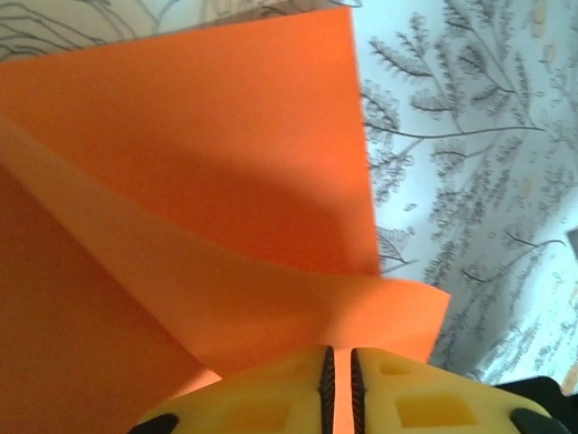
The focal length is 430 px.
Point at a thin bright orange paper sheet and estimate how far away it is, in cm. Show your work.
Pixel: (193, 162)
Opposite edges: (156, 38), (210, 368)
Span in pixels = sqrt((210 - 156)^2 + (368 - 38)^2) = 334 px
Actual span: about 6.8 cm
Depth = focal length * actual span / span in pixels = 430 * 6.8 / 334 = 8.8 cm
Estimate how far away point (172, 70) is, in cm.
7.6
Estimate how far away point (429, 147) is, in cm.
13.2
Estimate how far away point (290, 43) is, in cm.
9.0
